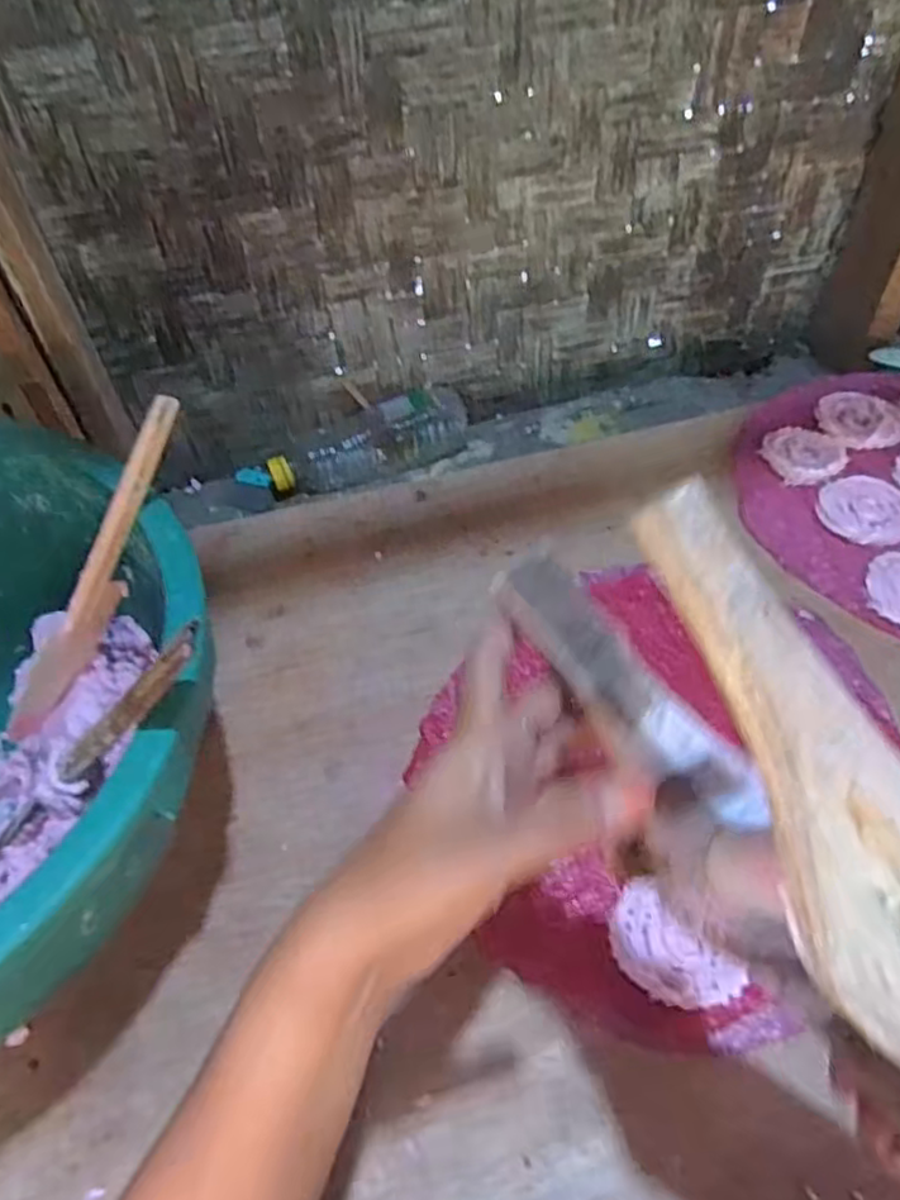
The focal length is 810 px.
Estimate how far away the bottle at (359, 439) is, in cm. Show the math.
Endpoints: (291, 470), (467, 411)
Actual span ≈ 20.9 cm
Span in the image = √((467 − 291)² + (470 − 411)²) = 186 px
Depth = focal length × actual span / span in the image = 810 × 20.9 / 186 = 91.0 cm
